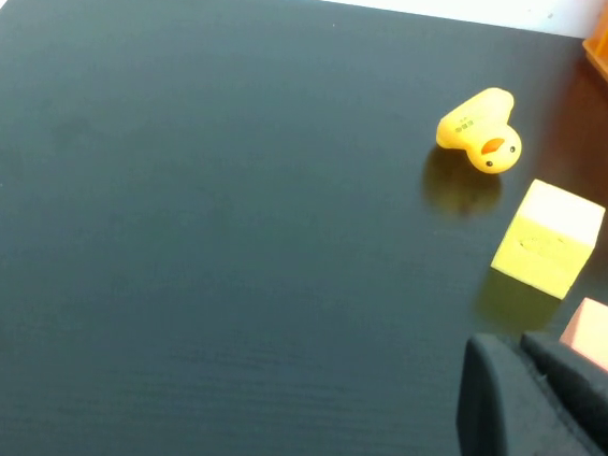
The yellow toy duck is approximately 0.04 m in width.
Between the yellow toy duck and the yellow block @ (547,246), the nearer to the camera turns out to be the yellow block.
